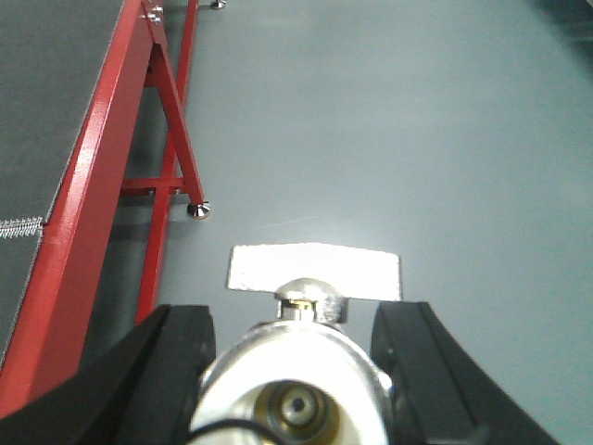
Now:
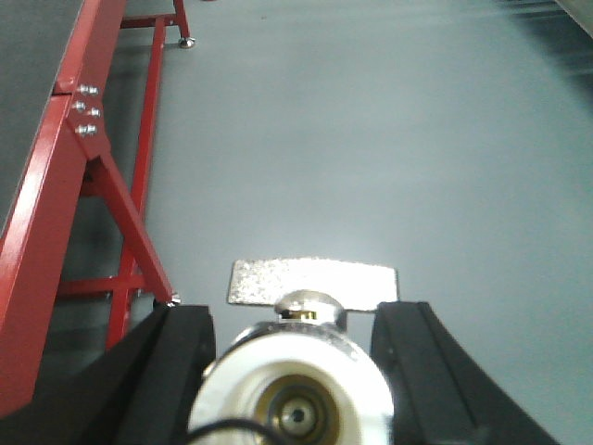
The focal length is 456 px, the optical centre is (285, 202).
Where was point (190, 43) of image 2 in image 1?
[221, 4]
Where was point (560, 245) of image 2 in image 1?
[548, 177]
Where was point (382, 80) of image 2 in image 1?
[395, 39]
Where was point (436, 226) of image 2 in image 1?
[438, 160]
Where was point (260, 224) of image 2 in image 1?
[281, 154]
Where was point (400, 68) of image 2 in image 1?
[413, 29]
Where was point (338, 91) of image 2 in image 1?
[355, 47]
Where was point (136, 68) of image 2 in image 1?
[173, 24]
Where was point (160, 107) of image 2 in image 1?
[193, 57]
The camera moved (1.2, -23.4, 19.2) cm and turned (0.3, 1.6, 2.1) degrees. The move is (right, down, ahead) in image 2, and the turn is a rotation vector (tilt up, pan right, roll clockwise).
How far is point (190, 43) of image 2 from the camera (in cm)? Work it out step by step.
In image 1: (221, 4)
Lens distortion: small
Without the rotation = (221, 4) rotated by (-0.3, -1.6, -2.1) degrees = (201, 9)
Shift in y = 9 - 43 = -34 px
Pixels from centre = 9 - 202 = -193 px
Depth = (focal length · move down - pixels from centre · move ahead) / shift = (456 · (-23.4) - (-193) · 19.2) / (-34) = (-10670.4 - (-3705.6)) / (-34) = -6964.8 / (-34) = 204.8 cm
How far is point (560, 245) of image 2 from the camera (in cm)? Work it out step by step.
In image 1: (548, 177)
Lens distortion: small
Without the rotation = (548, 177) rotated by (-0.3, -1.6, -2.1) degrees = (530, 171)
Shift in y = 171 - 245 = -74 px
Pixels from centre = 171 - 202 = -31 px
Depth = (focal length · move down - pixels from centre · move ahead) / shift = (456 · (-23.4) - (-31) · 19.2) / (-74) = (-10670.4 - (-595.2)) / (-74) = -10075.2 / (-74) = 136.2 cm
